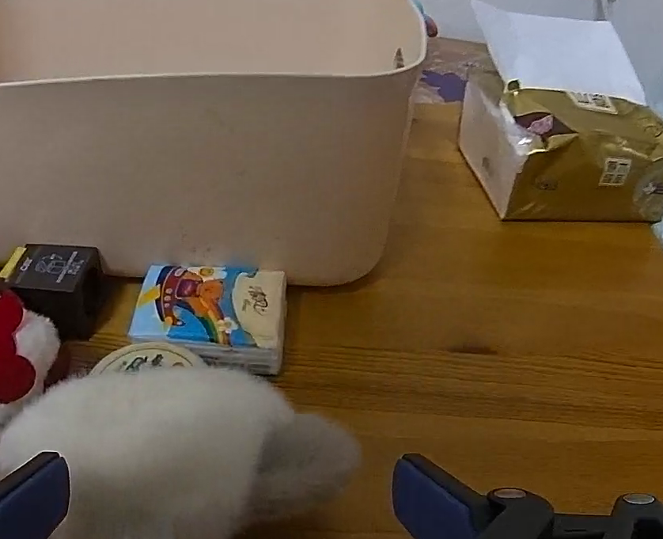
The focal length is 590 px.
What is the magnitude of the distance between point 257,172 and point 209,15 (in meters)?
0.203

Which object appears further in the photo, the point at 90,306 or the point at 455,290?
the point at 455,290

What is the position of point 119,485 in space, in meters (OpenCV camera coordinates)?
(-0.059, 0.060, 0.150)

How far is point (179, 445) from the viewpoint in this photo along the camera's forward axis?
0.523ft

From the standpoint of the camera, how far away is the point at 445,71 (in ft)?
1.789

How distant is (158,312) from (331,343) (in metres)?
0.080

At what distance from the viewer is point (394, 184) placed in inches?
10.33

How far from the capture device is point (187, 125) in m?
0.219

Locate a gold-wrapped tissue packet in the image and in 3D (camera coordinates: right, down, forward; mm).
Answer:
(568, 156), at (142, -68, 327)

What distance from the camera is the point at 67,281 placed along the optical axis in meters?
0.244

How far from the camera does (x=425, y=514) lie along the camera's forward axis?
11.6cm

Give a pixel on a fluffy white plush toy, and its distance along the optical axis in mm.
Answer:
(164, 441), 159 mm

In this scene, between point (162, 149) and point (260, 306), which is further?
point (260, 306)

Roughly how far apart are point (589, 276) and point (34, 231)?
0.991ft

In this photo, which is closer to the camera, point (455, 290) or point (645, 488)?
point (645, 488)

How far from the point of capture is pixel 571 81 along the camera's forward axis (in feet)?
1.200

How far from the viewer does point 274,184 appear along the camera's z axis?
0.789 feet

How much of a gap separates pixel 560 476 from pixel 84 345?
22.1 cm

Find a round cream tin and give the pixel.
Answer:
[149,358]

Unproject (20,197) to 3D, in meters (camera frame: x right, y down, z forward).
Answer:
(-0.141, -0.036, 0.243)
